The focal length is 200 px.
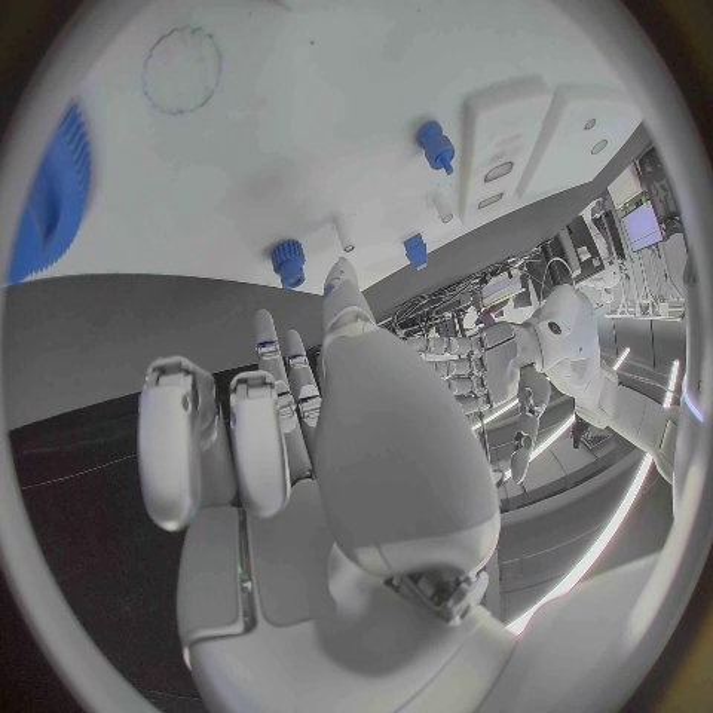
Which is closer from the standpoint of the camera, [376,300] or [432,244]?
[432,244]

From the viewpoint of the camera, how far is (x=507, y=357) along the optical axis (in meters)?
0.213

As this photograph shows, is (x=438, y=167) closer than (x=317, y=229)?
Yes

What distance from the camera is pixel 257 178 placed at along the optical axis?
2.64 inches

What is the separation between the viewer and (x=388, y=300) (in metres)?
0.418

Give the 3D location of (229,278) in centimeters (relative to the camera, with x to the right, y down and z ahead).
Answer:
(-8.4, -4.4, 12.2)

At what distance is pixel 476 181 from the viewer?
99mm

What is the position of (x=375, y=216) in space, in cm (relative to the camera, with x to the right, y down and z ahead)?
(1.8, -7.8, 12.6)

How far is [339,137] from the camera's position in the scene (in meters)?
0.064

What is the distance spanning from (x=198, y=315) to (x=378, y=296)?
0.923 ft

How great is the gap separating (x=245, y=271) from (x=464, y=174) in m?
0.157

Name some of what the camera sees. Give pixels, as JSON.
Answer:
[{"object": "blue gear", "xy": [58, 192]}]

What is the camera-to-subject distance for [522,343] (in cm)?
20.5

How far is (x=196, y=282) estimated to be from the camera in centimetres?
10.8

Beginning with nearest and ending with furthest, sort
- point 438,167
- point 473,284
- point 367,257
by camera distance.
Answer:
point 438,167
point 367,257
point 473,284

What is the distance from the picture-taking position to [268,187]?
0.241ft

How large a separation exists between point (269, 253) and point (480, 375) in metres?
0.259

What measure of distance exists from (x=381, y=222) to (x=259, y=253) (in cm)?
8.8
